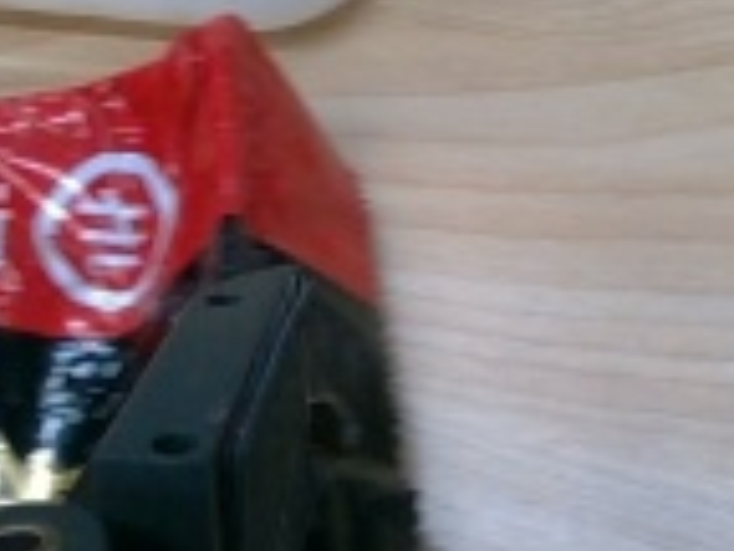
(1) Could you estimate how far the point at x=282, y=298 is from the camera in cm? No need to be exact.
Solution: ~10 centimeters.
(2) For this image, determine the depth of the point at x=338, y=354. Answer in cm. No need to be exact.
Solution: ~15 centimeters.
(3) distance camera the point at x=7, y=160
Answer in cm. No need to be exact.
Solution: ~19 centimeters.
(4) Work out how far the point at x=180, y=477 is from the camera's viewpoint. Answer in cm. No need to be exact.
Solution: ~7 centimeters.
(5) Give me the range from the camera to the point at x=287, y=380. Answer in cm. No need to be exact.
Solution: ~9 centimeters.
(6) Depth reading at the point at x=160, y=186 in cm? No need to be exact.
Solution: ~18 centimeters.
